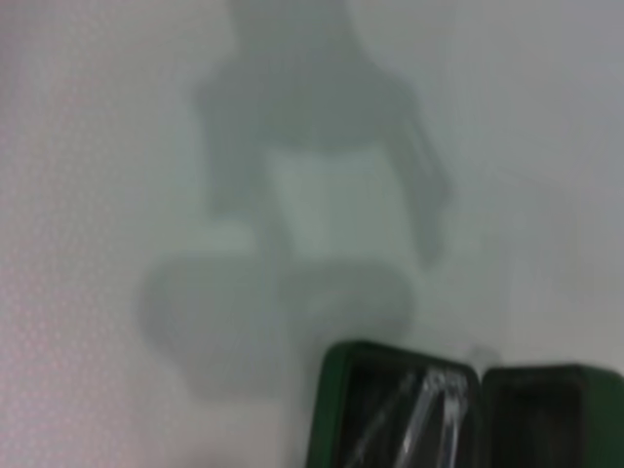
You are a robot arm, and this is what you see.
Input: What's the range from the camera to the point at (208, 69)? In centimeters, please. Digits only.
Output: 22.5
Input: What's the range from the camera to the point at (228, 365)? In centimeters, please. Digits only.
Output: 21.4
Input: What's the range from the camera to the point at (116, 218)? In centimeters, please. Digits only.
Output: 20.0
Input: What's the range from the camera to the point at (42, 152)? In centimeters, please. Digits only.
Output: 19.1
Input: What's the range from the camera to the point at (39, 20)? In centimeters, please. Digits only.
Output: 19.6
